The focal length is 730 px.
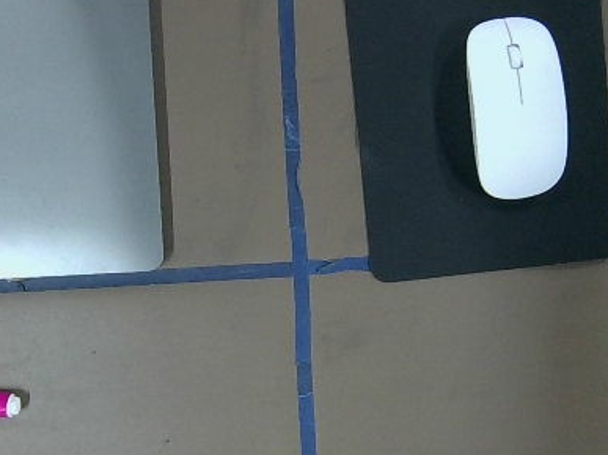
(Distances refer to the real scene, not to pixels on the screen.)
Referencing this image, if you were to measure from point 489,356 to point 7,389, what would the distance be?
314 mm

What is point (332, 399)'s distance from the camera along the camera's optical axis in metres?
0.47

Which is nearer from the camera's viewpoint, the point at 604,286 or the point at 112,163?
the point at 112,163

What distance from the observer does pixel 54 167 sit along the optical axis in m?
0.45

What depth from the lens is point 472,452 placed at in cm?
48.3

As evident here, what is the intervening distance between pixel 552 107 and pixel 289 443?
10.48 inches

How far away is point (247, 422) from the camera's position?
467 millimetres

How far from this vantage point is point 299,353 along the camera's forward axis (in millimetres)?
470

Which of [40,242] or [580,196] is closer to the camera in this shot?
[40,242]

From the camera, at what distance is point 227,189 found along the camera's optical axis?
18.22 inches

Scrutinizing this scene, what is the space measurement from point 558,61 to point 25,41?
0.32 meters

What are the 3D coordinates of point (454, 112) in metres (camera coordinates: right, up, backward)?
(0.095, 0.072, -0.477)

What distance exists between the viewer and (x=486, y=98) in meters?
0.46

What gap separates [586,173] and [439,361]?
0.15 meters

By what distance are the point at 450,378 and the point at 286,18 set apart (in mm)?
254

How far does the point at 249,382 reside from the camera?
467 mm

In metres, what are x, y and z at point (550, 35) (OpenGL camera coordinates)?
(0.154, 0.120, -0.483)

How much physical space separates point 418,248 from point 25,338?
258mm

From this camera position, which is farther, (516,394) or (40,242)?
(516,394)

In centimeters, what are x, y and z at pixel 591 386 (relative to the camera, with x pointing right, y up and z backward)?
(19.0, -10.6, -49.1)

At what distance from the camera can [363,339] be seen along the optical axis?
0.47m
